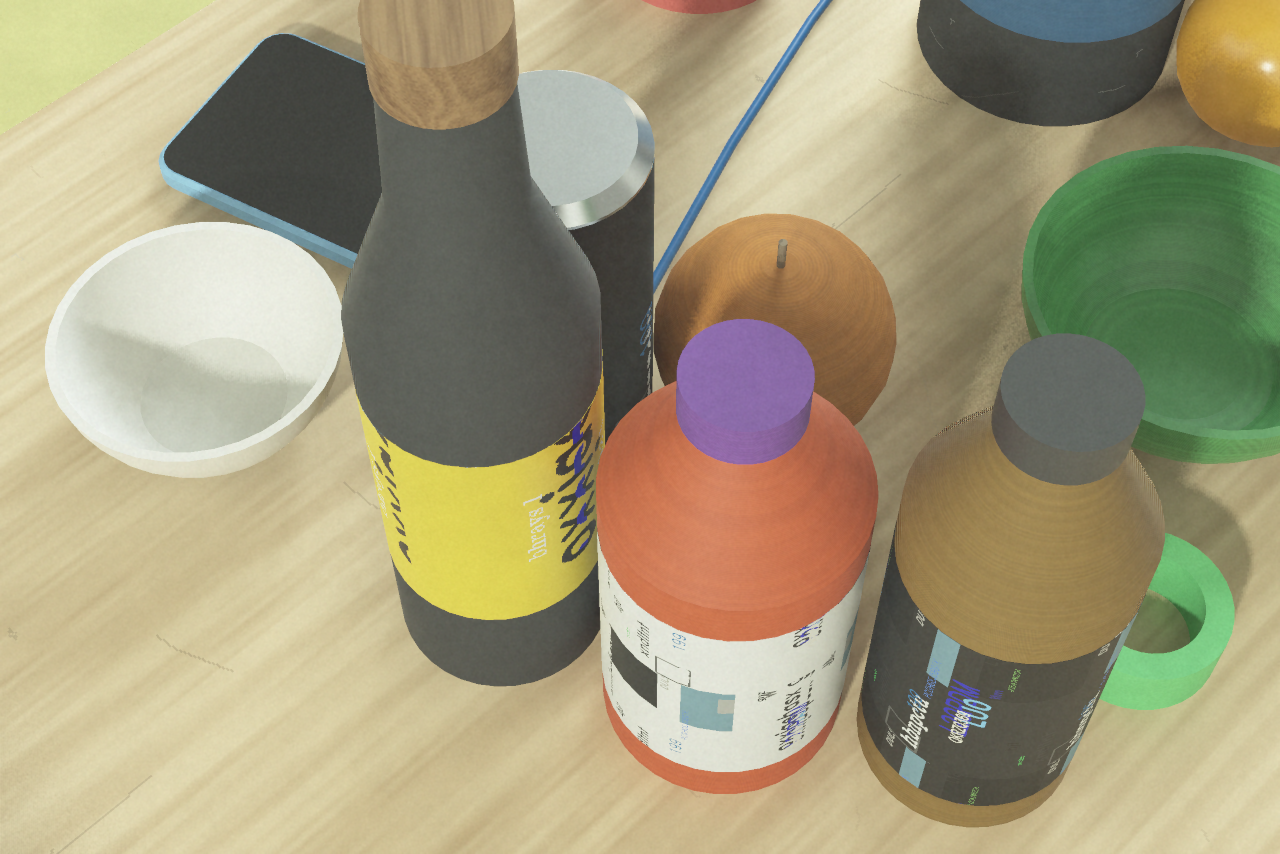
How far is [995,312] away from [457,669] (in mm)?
209

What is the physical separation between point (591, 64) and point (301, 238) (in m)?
0.12

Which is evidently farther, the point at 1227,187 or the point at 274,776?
the point at 1227,187

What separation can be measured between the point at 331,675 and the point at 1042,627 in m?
0.21

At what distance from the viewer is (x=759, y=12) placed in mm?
697

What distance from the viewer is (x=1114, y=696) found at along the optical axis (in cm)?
54.4

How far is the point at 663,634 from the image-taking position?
46.5cm

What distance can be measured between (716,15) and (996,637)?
0.33 metres

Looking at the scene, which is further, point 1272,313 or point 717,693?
point 1272,313

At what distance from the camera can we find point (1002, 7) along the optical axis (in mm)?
631

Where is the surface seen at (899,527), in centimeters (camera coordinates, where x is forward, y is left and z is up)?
(45.5, -6.0, -2.3)

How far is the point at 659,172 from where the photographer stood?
65.6cm

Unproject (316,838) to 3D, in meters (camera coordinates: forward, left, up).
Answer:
(0.526, 0.087, -0.110)

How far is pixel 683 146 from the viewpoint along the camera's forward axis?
662mm

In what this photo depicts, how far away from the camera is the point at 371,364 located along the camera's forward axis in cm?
43.9

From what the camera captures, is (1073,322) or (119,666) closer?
(119,666)

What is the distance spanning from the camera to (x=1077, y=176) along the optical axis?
23.49 inches
